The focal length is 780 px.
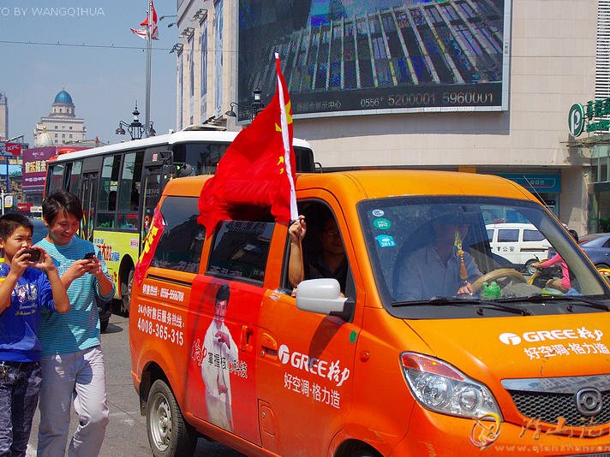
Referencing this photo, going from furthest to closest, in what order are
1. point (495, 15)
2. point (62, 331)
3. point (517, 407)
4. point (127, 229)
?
point (495, 15) > point (127, 229) > point (62, 331) > point (517, 407)

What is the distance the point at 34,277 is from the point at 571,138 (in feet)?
132

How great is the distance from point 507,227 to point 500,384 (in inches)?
60.1

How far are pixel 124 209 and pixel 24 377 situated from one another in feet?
34.2

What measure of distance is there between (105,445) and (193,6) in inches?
2522

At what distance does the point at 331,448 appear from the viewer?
3.83 metres

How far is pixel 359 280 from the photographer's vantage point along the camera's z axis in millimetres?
3886

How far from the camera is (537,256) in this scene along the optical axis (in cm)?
454

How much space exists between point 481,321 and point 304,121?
4394 centimetres

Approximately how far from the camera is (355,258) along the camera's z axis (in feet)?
13.1

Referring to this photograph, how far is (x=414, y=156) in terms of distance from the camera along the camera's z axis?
43778mm

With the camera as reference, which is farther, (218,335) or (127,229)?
(127,229)

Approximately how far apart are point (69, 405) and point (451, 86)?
3900cm

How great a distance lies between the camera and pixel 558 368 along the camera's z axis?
342 centimetres

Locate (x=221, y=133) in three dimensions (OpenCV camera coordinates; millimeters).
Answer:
(-1455, -1649, 13541)

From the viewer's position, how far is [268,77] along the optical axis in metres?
47.9

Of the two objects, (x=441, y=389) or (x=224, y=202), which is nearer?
(x=441, y=389)

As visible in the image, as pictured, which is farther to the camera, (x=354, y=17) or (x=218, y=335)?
(x=354, y=17)

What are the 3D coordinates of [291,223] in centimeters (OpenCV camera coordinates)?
(-8, -3, 445)

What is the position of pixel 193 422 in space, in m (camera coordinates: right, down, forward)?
(-0.77, 1.34, 5.36)

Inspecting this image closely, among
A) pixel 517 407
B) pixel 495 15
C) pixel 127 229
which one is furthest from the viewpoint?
pixel 495 15

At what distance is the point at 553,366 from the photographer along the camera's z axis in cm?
342

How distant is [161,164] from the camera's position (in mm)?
13364
